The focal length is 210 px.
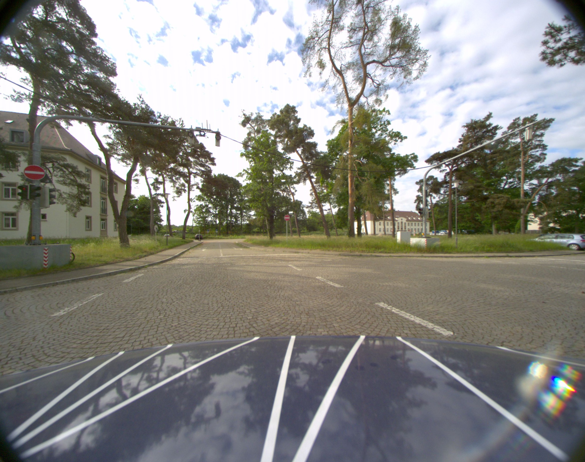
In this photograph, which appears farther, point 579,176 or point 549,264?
point 579,176

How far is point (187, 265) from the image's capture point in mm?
11252

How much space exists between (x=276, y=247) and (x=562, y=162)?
239 feet

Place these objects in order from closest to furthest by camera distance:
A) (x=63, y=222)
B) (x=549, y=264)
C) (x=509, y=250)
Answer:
(x=549, y=264) → (x=509, y=250) → (x=63, y=222)

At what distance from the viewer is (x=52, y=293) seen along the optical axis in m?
6.15

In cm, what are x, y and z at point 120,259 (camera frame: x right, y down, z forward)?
(-994, 152, 1179)

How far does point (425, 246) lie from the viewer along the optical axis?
1532cm

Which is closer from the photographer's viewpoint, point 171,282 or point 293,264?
point 171,282

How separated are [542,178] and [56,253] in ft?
273

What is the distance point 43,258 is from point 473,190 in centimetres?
3756

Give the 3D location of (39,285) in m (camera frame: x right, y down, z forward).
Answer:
(-8.54, 1.74, 6.91)

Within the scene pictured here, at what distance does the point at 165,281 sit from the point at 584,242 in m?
30.8

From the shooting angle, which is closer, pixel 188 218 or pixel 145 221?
pixel 188 218

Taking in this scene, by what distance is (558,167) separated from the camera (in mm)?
48435

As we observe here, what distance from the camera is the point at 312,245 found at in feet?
64.3

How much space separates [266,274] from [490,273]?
29.9 ft

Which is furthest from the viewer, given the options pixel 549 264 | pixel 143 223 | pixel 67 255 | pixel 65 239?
pixel 143 223

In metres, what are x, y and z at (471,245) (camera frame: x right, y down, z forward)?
(13.97, 0.97, 16.16)

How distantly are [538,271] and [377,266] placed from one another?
20.8ft

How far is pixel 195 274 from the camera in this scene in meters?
8.35

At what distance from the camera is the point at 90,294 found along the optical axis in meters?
5.77

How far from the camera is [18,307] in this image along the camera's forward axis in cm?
492

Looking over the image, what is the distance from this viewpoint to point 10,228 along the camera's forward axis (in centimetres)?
2437
